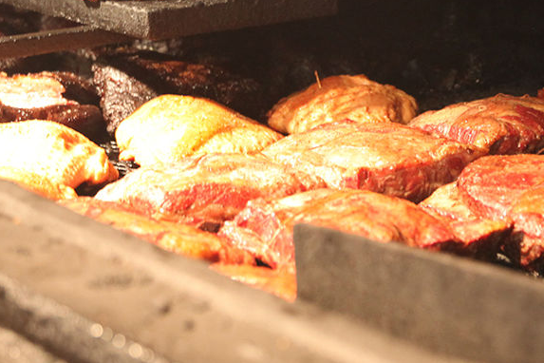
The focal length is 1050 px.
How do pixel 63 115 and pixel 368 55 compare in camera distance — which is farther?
pixel 368 55

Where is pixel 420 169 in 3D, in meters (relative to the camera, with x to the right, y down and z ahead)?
(0.42, -0.03, 2.98)

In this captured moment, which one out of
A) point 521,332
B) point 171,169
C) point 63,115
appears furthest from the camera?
point 63,115

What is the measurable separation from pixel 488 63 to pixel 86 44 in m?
1.71

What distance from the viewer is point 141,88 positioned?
396 cm

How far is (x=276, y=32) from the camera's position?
15.0ft

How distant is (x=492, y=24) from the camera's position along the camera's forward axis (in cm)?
440

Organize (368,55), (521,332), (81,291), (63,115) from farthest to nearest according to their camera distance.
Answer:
1. (368,55)
2. (63,115)
3. (81,291)
4. (521,332)

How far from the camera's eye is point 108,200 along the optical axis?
289 cm

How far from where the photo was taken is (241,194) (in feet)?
9.44

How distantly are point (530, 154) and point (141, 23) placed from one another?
52.8 inches

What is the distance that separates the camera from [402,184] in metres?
2.97

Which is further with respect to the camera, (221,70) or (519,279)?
(221,70)

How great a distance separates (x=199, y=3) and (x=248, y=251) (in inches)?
51.5

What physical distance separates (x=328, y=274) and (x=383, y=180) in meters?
1.53

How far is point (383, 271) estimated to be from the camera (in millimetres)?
1342

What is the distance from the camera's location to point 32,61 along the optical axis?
463 centimetres

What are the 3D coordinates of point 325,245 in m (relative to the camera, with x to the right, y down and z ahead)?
(0.07, 0.09, 1.42)

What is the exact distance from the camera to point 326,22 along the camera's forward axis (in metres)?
4.55

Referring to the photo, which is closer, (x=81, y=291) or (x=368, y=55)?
(x=81, y=291)

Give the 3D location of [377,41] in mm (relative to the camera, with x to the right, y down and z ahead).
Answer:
(458, -609, 4509)

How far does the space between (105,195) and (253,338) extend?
1.72 metres

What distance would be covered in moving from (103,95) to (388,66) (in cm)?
126
